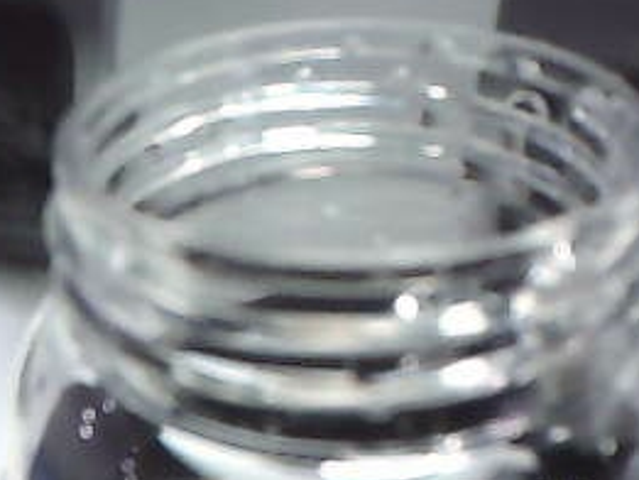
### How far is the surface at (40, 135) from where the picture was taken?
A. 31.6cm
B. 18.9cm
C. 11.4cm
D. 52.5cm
B. 18.9cm

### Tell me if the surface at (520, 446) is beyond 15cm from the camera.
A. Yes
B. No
B. No

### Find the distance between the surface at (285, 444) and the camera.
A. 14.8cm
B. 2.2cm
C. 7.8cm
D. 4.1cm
C. 7.8cm

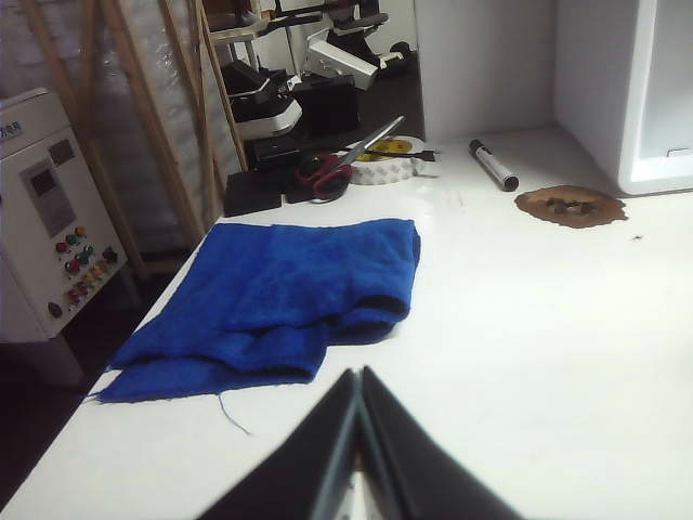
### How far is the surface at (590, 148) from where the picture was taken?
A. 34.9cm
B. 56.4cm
B. 56.4cm

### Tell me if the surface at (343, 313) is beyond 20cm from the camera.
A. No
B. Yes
B. Yes

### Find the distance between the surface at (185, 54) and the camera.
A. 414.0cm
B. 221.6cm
B. 221.6cm

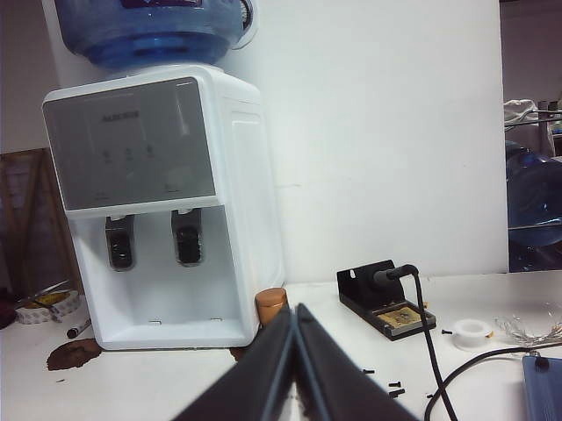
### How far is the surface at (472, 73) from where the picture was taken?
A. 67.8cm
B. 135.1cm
A. 67.8cm

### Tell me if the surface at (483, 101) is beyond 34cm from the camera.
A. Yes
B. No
A. Yes

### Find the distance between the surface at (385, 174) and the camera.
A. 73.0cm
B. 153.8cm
A. 73.0cm

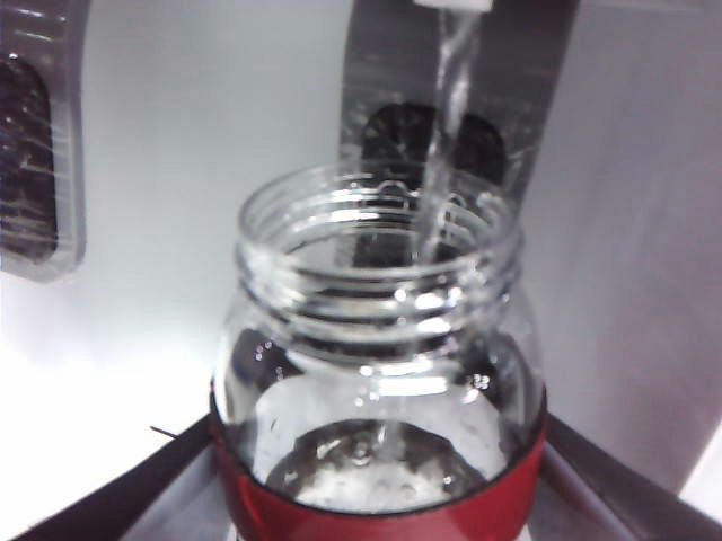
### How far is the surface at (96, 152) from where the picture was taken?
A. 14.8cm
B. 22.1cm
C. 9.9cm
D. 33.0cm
A. 14.8cm

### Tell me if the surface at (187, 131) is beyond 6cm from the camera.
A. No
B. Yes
B. Yes

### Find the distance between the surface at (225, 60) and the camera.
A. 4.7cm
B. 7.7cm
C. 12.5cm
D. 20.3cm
C. 12.5cm

